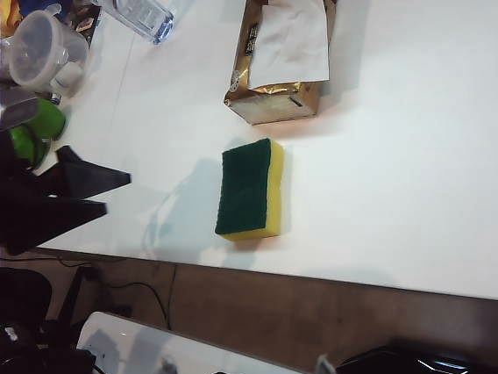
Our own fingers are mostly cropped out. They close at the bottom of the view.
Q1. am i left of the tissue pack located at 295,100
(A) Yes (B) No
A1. A

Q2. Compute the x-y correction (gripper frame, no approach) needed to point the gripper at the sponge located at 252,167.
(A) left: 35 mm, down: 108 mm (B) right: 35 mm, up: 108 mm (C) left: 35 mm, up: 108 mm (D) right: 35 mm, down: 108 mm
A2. A

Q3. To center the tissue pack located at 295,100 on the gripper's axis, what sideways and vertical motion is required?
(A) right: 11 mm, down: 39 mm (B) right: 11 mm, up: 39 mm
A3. A

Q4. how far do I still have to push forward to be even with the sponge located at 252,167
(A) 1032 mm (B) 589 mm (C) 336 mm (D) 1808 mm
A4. C

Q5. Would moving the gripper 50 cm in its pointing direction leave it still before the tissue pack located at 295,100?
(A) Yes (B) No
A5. B

